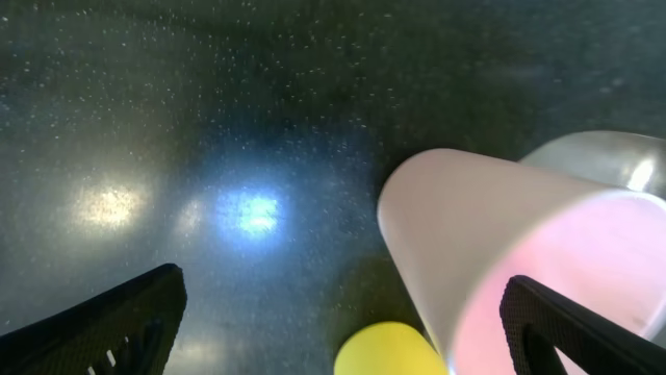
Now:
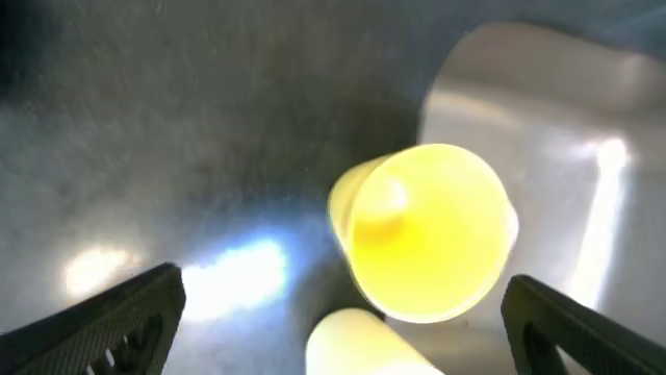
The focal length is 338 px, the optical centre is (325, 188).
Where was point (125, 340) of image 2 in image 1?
on the gripper
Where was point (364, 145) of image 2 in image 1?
[385, 293]
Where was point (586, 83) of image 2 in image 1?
out of view
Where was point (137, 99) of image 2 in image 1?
[83, 298]
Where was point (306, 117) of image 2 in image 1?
[313, 277]
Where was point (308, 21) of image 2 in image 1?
[317, 160]
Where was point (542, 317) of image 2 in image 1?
on the gripper
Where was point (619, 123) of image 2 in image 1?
out of view
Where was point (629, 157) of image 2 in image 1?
out of view
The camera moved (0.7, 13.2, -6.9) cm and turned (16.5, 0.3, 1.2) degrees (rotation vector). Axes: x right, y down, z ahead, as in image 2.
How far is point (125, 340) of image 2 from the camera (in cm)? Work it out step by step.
Same point in image 1: it moves with the camera, so can't triangulate
Depth ≈ 7.3 cm
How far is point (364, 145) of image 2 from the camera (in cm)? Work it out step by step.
Same point in image 1: (385, 293)
Lens distortion: small
Corrected for the turn = (385, 293) rotated by (-16.5, -0.3, -1.2) degrees = (396, 412)
Shift in y = 412 - 145 = 267 px
Pixels from centre = 412 - 188 = 224 px
Depth = (focal length * move down - pixels from centre * move ahead) / shift = (338 * 13.2 - 224 * (-6.9)) / 267 = (4461.6 - (-1545.6)) / 267 = 6007.2 / 267 = 22.5 cm
